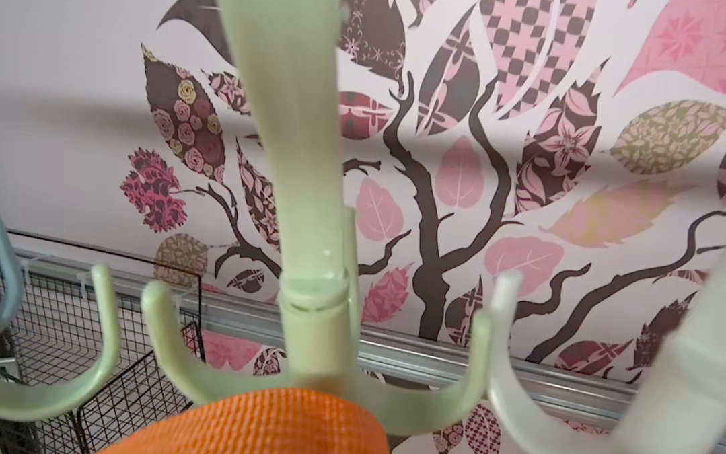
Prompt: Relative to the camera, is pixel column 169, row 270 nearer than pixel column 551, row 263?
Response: no

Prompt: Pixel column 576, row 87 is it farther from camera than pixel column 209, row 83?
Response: no

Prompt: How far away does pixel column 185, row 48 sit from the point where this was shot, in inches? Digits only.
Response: 17.8

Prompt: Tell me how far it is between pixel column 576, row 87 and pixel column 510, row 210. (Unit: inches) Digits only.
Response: 4.0

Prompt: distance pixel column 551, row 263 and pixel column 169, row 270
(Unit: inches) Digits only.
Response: 16.5

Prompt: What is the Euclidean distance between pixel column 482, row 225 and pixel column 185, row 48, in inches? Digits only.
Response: 12.5

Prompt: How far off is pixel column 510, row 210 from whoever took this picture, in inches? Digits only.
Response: 15.2

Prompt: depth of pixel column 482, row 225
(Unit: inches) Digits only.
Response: 15.6

